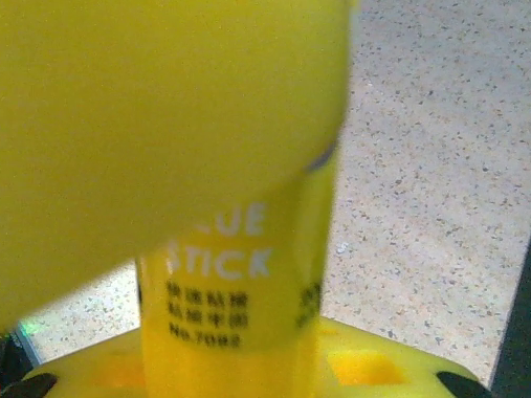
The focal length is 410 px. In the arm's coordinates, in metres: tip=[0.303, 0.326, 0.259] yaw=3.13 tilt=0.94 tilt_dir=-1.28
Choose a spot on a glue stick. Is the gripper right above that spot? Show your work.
Glue stick: pixel (236, 289)
Spot straight below the gripper: (370, 351)
Offset right in the picture ≈ 0.021 m (measured parallel to the ground, though from here the point appears left of the landing spot)
Offset up in the picture ≈ 0.000 m
Picture right, in the arm's axes = (cos(yaw), sin(yaw)) = (cos(3.13), sin(3.13)) = (-1.000, 0.012)
Picture up, in the arm's axes = (-sin(yaw), cos(yaw)) = (-0.012, -1.000)
Move = offset right * picture right + offset up * picture up = 0.021 * (-1.000, 0.012) + 0.000 * (-0.012, -1.000) = (-0.021, 0.000) m
Target = tip + move = (0.303, 0.326) + (-0.021, 0.000) = (0.282, 0.326) m
Distance to move = sqrt((-0.021)^2 + 0.000^2) = 0.021 m
Lined up (within 0.02 m)? 0.021 >= 0.02, so no
